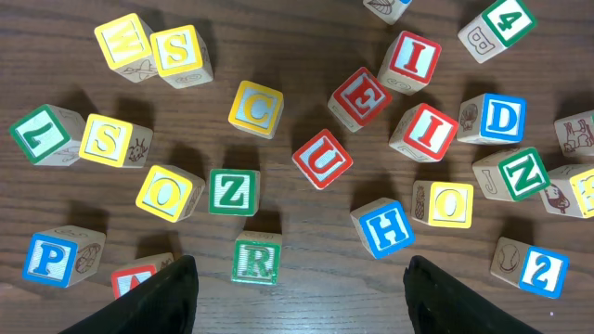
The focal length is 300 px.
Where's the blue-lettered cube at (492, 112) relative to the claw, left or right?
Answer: Right
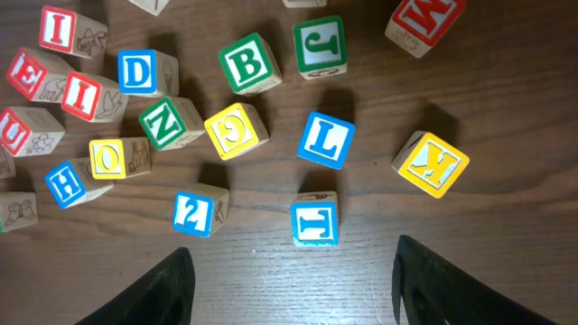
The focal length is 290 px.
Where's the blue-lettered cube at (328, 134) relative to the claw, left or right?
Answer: Right
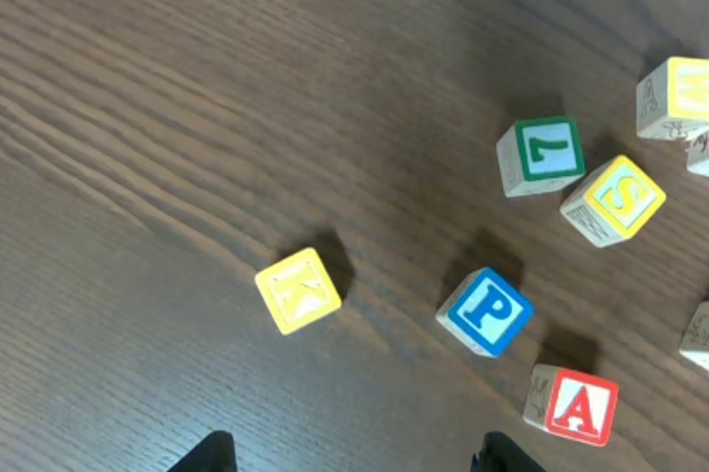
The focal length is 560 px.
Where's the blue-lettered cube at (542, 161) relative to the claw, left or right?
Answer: Right
